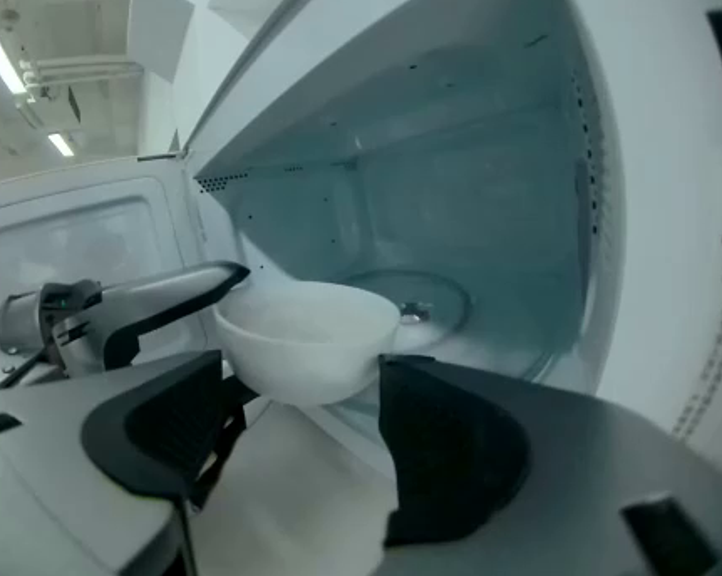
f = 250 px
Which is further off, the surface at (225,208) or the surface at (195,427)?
surface at (225,208)
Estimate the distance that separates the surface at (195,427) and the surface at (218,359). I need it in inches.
1.0
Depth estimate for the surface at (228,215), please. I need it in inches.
9.1
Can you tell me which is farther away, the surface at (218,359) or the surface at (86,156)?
surface at (86,156)
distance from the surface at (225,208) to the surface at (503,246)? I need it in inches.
12.4
